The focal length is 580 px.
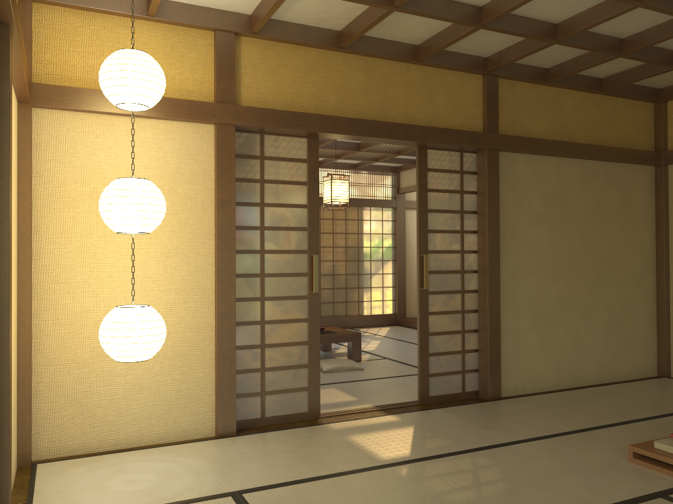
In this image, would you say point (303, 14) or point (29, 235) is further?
point (303, 14)

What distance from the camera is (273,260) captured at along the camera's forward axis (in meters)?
4.49

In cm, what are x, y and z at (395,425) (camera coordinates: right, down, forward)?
(44, 130, 436)

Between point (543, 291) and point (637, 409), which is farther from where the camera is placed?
point (543, 291)

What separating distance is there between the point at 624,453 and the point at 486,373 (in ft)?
5.16

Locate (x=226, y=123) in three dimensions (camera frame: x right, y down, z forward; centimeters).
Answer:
(-78, -92, 415)

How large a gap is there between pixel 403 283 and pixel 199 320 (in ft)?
23.7

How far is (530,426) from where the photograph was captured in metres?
4.32

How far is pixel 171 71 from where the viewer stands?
4056 millimetres

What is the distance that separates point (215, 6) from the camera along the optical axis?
161 inches

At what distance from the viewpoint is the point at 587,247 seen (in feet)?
18.9

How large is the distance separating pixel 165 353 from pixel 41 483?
107 cm

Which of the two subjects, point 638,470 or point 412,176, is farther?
point 412,176

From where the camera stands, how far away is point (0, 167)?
238cm

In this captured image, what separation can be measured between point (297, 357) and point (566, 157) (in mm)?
3238

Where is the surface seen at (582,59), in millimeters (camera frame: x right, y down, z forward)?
(2153, -1687, 5098)

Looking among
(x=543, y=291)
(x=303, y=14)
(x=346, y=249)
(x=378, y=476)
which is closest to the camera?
(x=378, y=476)

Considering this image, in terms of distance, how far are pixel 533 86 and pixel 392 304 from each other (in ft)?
20.1

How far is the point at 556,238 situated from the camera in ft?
18.3

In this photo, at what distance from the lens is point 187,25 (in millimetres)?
4081

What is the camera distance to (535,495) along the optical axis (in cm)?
306

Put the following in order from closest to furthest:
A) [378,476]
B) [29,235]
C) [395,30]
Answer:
[378,476] < [29,235] < [395,30]

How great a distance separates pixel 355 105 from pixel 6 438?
336 centimetres
